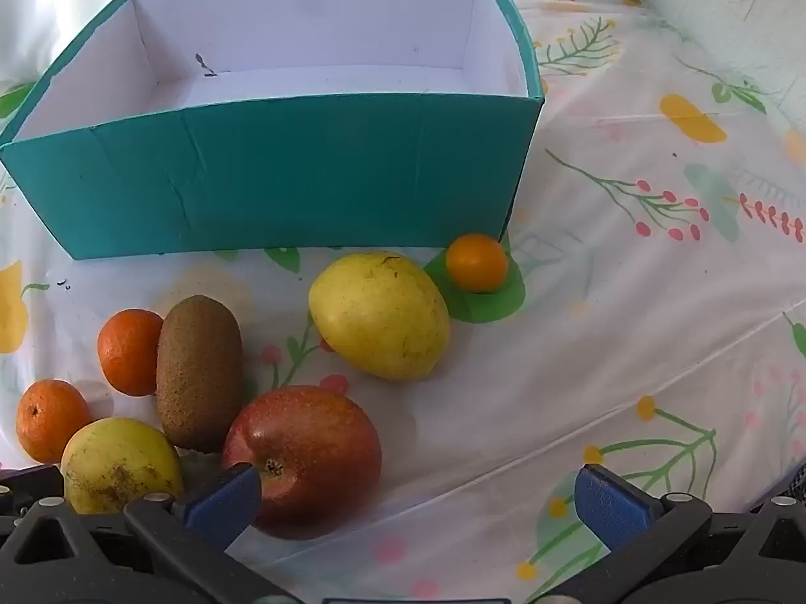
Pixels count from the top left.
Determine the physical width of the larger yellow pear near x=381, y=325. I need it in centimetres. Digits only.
6.6
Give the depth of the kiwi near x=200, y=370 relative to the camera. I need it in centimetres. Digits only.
19.6
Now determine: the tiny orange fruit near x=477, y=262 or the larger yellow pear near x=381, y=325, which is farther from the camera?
tiny orange fruit
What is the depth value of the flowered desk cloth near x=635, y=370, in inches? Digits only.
9.9
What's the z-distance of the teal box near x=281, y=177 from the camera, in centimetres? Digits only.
21.5
